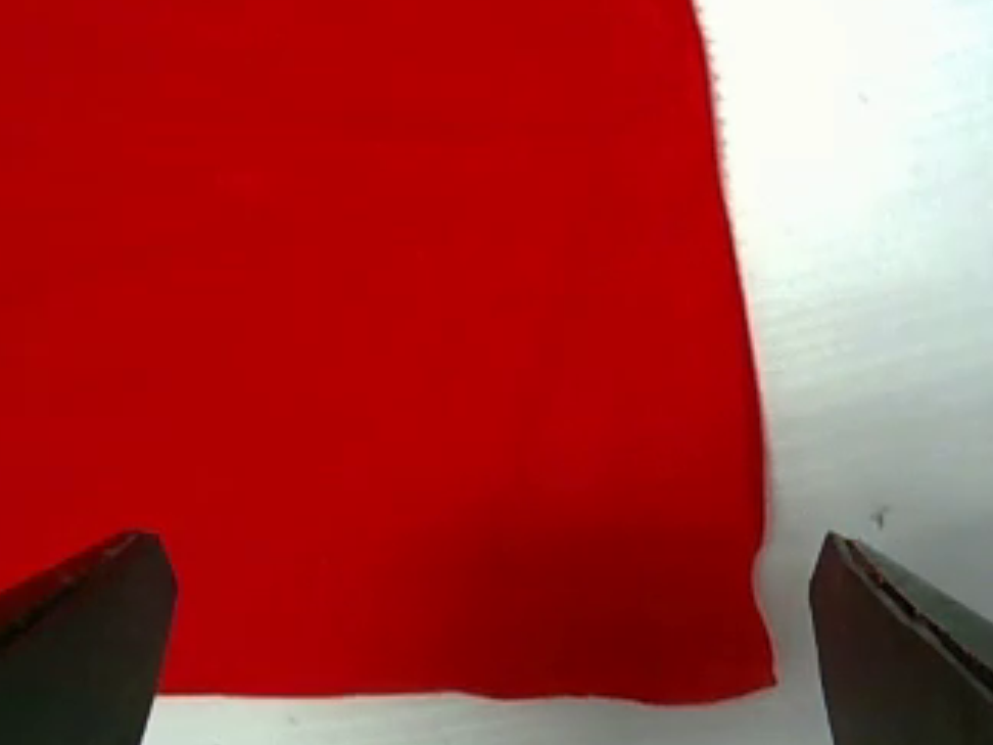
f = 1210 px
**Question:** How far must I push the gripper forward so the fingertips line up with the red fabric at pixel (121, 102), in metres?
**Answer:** About 0.114 metres.

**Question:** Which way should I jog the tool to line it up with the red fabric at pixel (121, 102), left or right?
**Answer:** Left.

